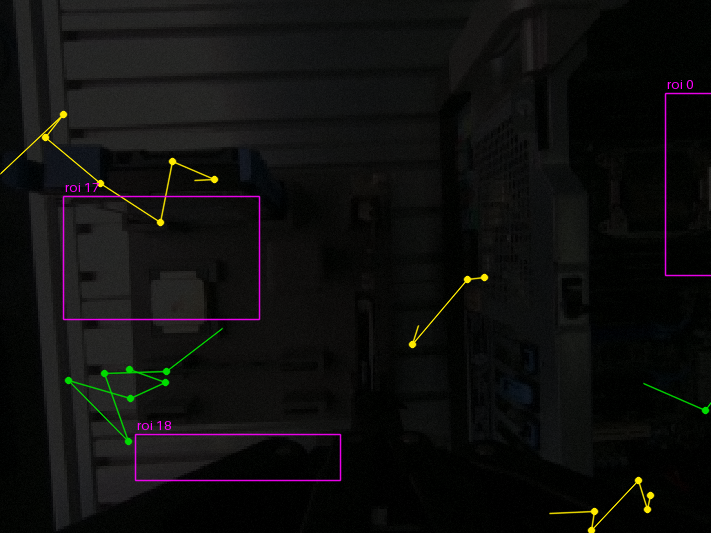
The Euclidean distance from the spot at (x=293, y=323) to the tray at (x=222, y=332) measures 5.9 cm.
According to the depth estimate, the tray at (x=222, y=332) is 36.2 cm from the camera.
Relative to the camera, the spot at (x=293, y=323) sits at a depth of 36.8 cm.
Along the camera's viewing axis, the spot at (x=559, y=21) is 20.6 cm out.
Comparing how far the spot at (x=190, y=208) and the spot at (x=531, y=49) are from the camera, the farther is the spot at (x=190, y=208).
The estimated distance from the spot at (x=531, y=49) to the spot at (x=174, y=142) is 28.3 cm.
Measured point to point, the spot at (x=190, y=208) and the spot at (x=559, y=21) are 21.6 cm apart.
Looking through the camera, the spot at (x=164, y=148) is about 36.6 cm away.
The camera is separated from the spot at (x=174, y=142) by 36.6 cm.
